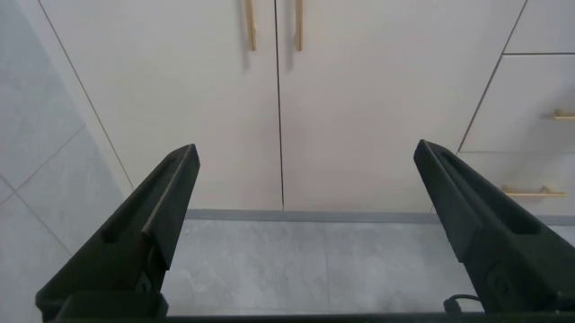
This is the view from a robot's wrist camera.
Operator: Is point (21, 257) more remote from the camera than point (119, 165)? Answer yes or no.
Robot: no
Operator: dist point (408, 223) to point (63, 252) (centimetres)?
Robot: My estimate is 86 cm.
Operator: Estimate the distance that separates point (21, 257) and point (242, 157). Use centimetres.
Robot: Straight line: 42 cm.
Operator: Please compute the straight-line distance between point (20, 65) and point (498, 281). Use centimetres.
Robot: Around 64 cm, point to point.
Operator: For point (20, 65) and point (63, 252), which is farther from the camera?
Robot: Point (63, 252) is further.
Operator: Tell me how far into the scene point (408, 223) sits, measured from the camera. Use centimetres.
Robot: Around 87 cm.
